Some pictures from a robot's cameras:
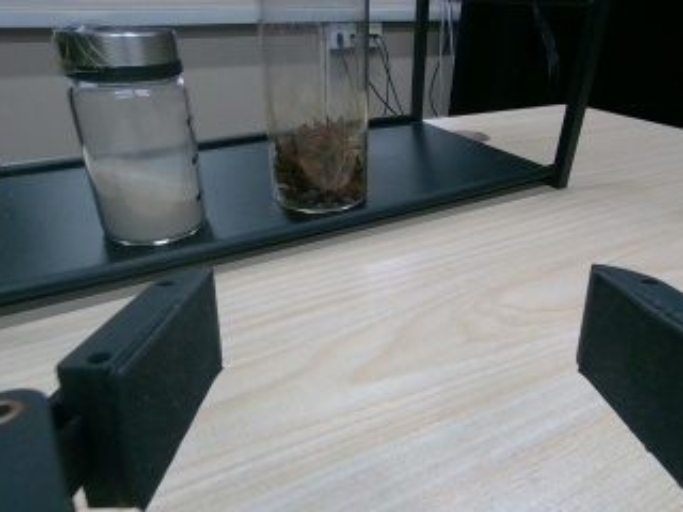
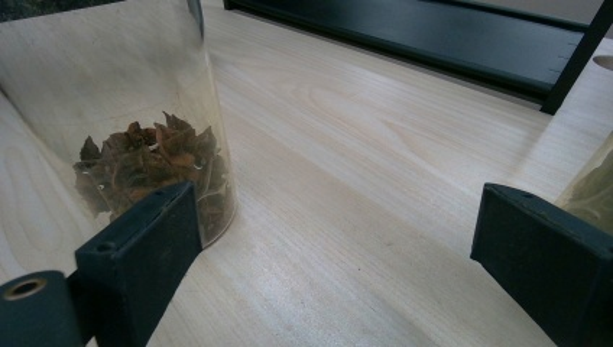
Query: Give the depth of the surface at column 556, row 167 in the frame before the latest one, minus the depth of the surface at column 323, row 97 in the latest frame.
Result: 0.100 m
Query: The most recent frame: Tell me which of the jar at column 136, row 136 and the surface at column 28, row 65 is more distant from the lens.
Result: the jar at column 136, row 136
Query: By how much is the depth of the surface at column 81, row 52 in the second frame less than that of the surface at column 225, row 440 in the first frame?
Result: 0.077 m
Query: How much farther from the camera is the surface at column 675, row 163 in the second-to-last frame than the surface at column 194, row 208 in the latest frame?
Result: 0.319 m
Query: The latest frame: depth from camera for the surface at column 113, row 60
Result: 0.085 m
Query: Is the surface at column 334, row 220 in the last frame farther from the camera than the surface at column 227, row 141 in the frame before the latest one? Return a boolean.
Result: false
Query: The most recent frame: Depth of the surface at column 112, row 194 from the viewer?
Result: 0.109 m
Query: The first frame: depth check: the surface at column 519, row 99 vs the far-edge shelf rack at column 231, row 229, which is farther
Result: the surface at column 519, row 99
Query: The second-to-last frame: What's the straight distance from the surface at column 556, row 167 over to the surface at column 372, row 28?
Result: 1.430 m
